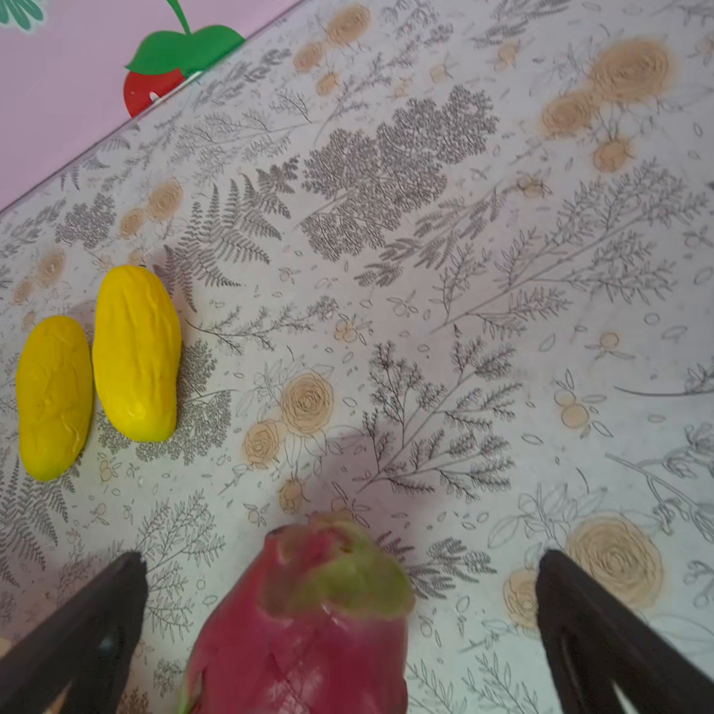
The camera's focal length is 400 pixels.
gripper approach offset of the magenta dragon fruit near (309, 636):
1.1 inches
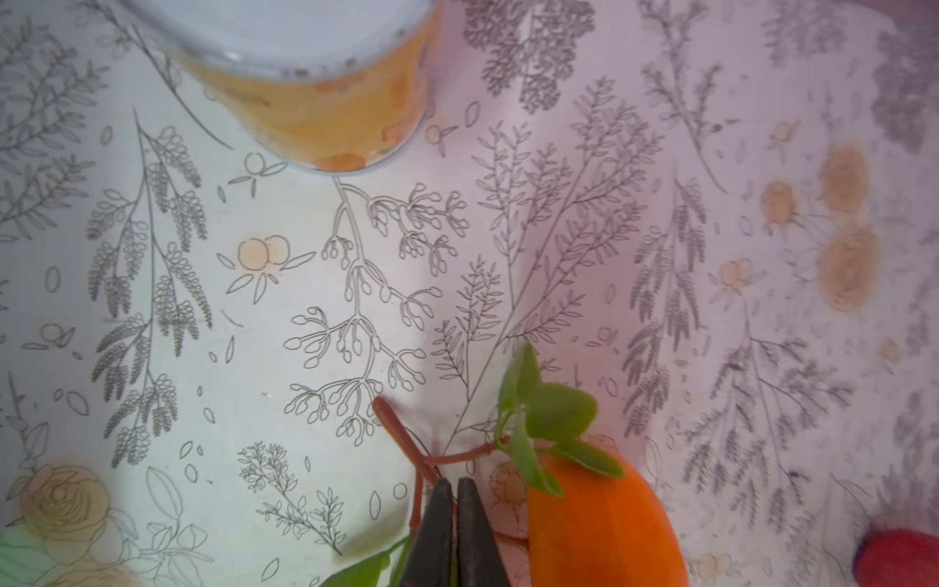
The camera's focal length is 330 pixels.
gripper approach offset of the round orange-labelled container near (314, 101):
0.8 inches
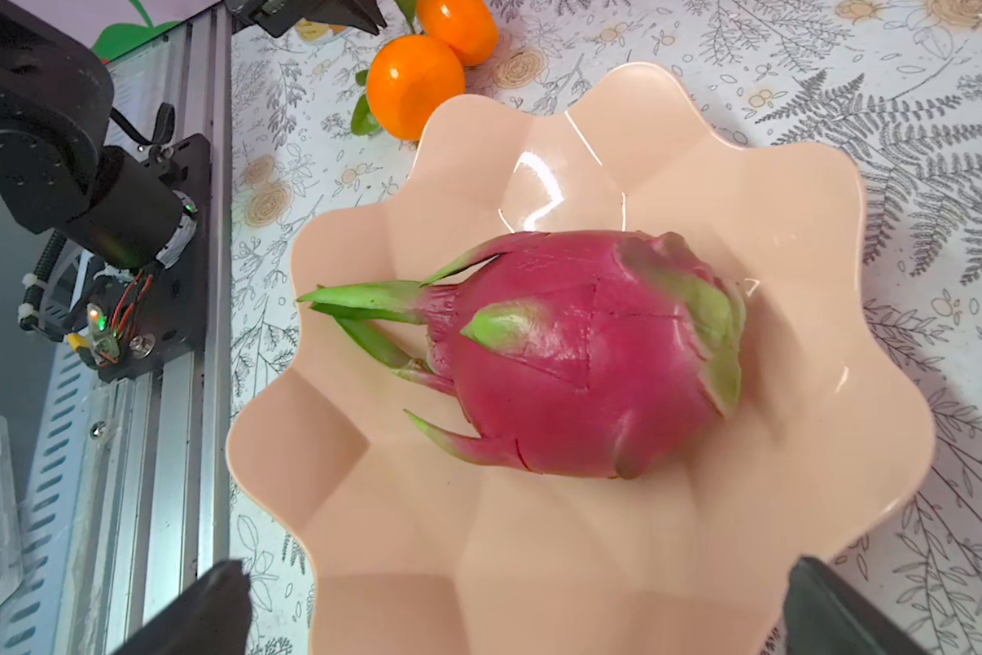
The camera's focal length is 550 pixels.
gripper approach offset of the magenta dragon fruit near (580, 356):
3.1 inches
